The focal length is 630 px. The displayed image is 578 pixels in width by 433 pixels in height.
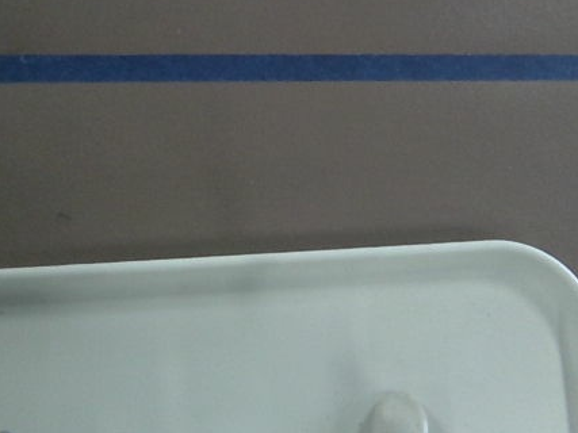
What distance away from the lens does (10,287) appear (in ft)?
0.645

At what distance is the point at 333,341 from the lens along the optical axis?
0.667 feet

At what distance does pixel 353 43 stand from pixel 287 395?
122 millimetres

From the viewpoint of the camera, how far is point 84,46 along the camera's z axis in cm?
21.8

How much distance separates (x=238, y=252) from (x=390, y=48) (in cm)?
9.0

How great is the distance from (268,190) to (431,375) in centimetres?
8.1

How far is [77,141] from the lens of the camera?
0.212 meters

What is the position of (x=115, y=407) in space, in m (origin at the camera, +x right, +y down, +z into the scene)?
(-0.053, 0.059, 0.197)

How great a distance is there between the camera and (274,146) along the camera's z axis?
21.5 cm

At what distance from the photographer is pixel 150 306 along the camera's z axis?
0.203 metres

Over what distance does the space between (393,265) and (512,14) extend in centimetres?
10.5

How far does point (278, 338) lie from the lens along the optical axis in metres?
0.203

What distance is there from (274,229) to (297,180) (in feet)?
0.061

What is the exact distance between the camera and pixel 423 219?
8.39 inches

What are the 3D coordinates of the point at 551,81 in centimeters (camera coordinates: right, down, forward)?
(9.5, -4.9, 22.4)

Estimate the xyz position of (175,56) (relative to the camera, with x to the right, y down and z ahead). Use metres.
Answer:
(-0.039, -0.055, 0.219)

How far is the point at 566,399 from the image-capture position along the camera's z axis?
203 mm

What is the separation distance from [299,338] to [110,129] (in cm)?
9.4
